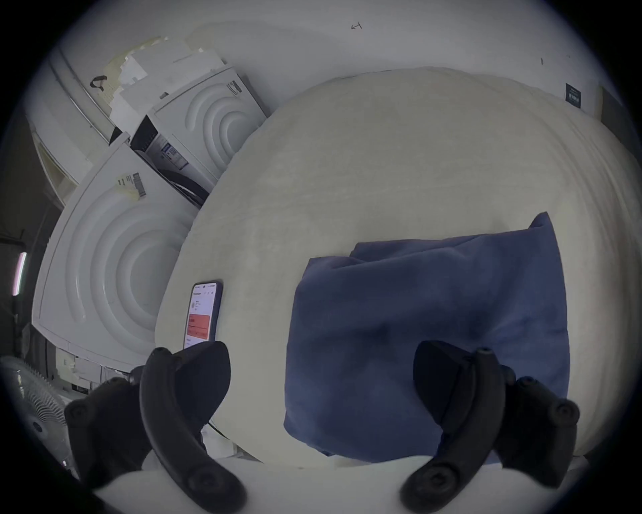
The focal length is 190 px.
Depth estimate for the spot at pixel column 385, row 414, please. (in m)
Around 0.113 m.
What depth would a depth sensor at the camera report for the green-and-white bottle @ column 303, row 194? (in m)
I don't see a green-and-white bottle.
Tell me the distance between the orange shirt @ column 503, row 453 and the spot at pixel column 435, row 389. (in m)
This image doesn't seem to have an orange shirt in it.
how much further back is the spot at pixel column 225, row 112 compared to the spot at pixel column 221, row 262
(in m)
by 0.284 m
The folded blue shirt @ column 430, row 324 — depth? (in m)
Somewhere near 0.132 m.
